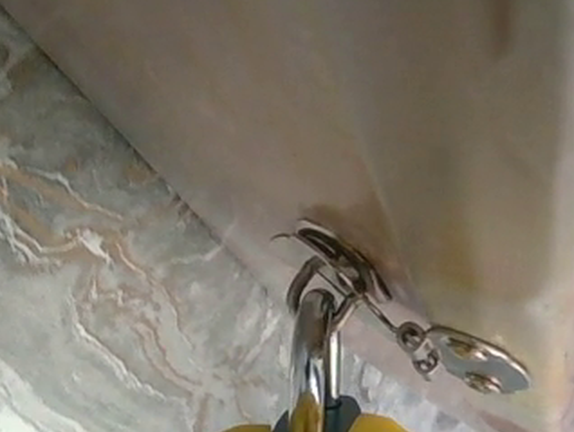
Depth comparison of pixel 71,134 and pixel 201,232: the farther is pixel 201,232.
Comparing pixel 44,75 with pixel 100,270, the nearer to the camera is pixel 44,75.
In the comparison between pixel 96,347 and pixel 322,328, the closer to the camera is pixel 322,328.
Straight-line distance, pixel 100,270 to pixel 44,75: 45 millimeters.
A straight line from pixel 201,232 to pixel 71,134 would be 49 millimeters long.
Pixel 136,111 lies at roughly 112 millimeters from the camera.
